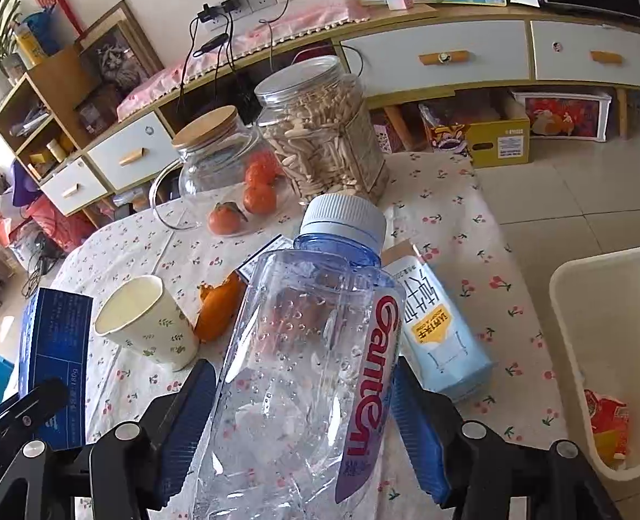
Point <405, 266> lies at roughly 243 millimeters from the camera.
The range from the camera to point <389, 28> is 642 millimeters.
Measured point to point, point <397, 206> and point <481, 66> are 631 millimeters apart.
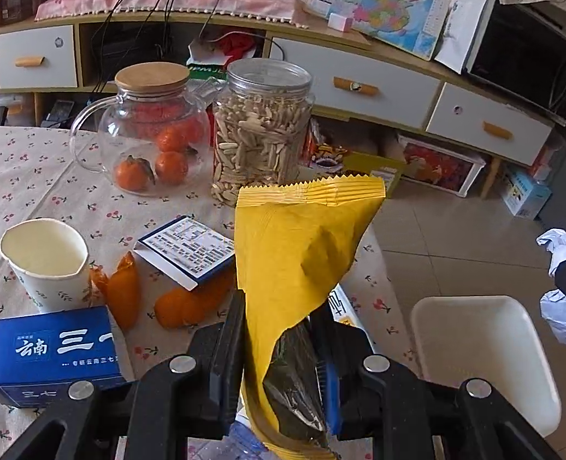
The paper cup at pixel <46, 261> lies at roughly 195 millimeters from the camera.
The range from the camera to the bin at pixel <483, 349> is 455 millimeters.
Measured point to point, the paper cup at pixel <46, 261> and the bin at pixel <483, 349> are 584 millimeters apart.
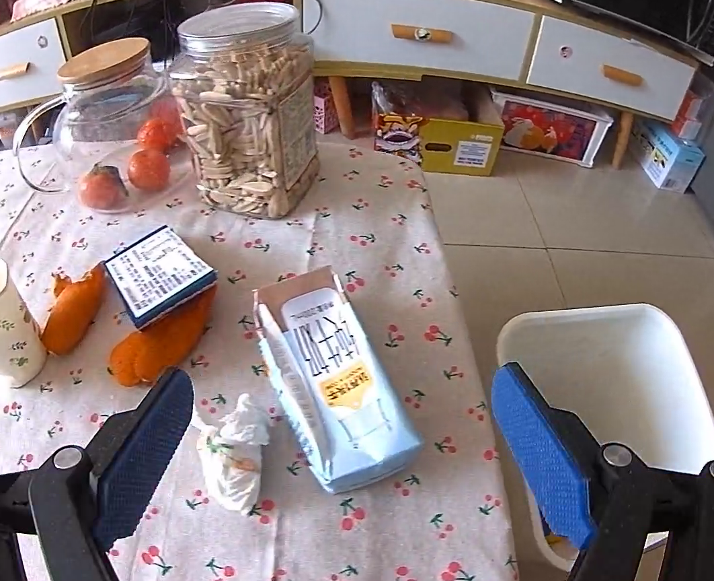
The crumpled white tissue at pixel <234, 452> lies at roughly 186 millimeters from the camera.
The range from the camera to the light blue milk carton at pixel <331, 361> is 216 millimeters.
Measured point to point, the crumpled white tissue at pixel <234, 452> and point <217, 208> are 204 millimeters apart.
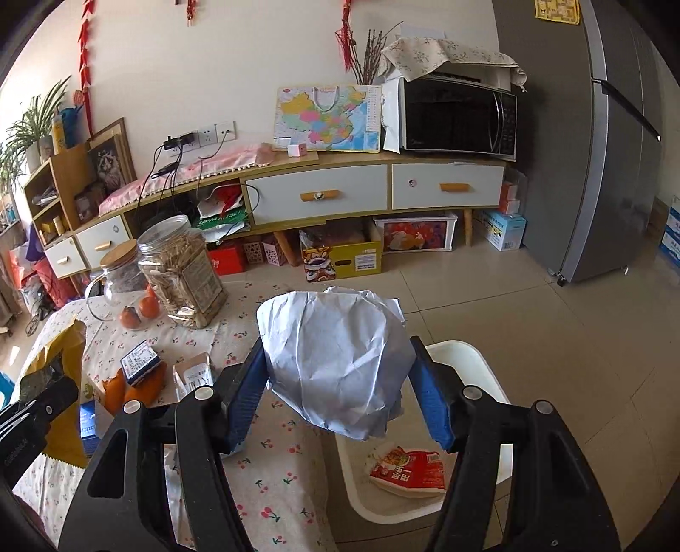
The red wrapper at pixel <408, 467> lies at roughly 390 millimeters from the camera.
The range from the camera to point <449, 473> is 356 millimeters.
Measured point to point, the red wrapper at pixel <408, 467> and point <268, 434> are 332 millimeters apart.
